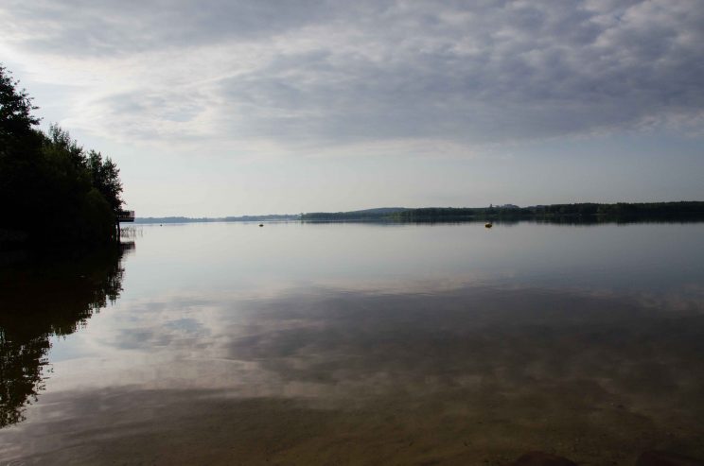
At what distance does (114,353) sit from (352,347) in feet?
23.6

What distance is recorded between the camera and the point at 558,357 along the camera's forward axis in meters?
12.3

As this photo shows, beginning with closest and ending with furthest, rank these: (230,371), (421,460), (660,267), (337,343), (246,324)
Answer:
(421,460), (230,371), (337,343), (246,324), (660,267)

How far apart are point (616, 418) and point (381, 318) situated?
9.70m

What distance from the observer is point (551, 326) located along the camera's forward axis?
15656 mm

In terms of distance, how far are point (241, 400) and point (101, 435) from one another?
8.88 ft

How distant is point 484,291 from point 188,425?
1728 cm

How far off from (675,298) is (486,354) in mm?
13076

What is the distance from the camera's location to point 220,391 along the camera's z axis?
10.4m

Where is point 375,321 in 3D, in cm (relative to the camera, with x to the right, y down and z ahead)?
(88, 338, 1691)

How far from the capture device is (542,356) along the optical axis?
12.4m

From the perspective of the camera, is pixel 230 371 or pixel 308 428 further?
pixel 230 371

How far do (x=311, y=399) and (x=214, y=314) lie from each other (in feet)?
34.4

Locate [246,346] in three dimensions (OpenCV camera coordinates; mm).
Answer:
(-3349, 3605, 14109)

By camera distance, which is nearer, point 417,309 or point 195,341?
point 195,341

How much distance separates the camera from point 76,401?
388 inches

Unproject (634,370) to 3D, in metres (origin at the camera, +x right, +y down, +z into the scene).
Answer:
(7.14, 3.47, 11.23)

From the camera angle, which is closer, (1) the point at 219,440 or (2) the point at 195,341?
(1) the point at 219,440

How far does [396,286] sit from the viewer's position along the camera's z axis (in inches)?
981

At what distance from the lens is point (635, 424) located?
8359 millimetres

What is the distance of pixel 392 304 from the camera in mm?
19891

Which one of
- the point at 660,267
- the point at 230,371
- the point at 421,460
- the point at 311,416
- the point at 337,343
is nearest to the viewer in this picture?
the point at 421,460

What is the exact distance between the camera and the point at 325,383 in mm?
10727
